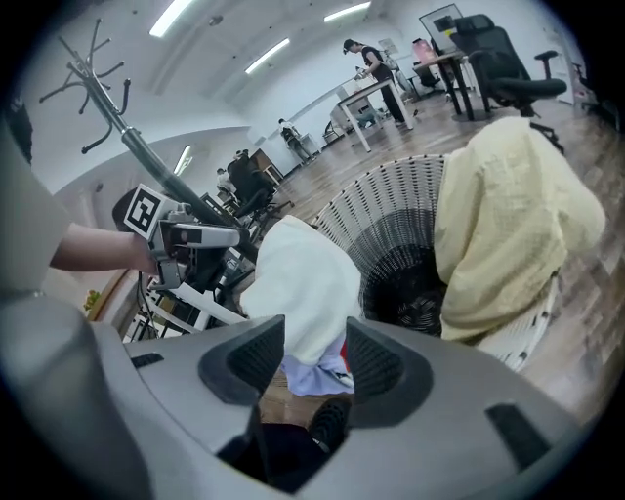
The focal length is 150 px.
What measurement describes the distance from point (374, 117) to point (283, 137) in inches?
93.97

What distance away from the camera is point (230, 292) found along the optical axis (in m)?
1.187

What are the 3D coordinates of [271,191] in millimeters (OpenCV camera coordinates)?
(-557, -707, 1780)

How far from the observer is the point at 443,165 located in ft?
0.713

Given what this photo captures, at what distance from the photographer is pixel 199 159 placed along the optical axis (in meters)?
4.060

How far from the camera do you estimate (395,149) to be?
1317mm

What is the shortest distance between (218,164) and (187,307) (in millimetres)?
5460

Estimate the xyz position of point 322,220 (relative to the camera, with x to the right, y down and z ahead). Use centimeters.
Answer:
(1.6, -6.2, 33.7)

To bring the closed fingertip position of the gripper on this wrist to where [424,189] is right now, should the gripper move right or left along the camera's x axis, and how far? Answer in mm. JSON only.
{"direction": "right", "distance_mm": 271}

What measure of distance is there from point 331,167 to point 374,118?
7.752ft

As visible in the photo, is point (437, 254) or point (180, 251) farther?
point (437, 254)

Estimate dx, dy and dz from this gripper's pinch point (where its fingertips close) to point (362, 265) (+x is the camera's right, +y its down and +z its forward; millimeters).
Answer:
(155, 3, 344)

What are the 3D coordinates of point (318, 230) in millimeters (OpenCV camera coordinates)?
(7, -37, 333)

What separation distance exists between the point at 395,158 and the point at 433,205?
48.78 inches

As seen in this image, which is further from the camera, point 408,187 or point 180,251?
point 408,187

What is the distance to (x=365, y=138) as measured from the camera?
2.375 meters

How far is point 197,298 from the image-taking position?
49.5cm

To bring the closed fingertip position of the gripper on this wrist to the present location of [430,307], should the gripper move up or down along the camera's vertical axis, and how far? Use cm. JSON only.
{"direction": "down", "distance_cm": 14.1}

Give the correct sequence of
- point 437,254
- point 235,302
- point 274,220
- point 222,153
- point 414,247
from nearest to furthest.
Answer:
point 437,254, point 414,247, point 235,302, point 274,220, point 222,153

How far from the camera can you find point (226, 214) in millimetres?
2012

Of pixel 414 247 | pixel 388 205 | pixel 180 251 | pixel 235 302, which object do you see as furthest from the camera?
pixel 235 302

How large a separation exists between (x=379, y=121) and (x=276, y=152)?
3435mm

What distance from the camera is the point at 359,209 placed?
1.252ft

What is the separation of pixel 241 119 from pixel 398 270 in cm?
545.6

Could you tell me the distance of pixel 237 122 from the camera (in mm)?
3102

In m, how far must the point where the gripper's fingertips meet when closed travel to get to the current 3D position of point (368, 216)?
0.363

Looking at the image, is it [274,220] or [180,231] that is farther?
[274,220]
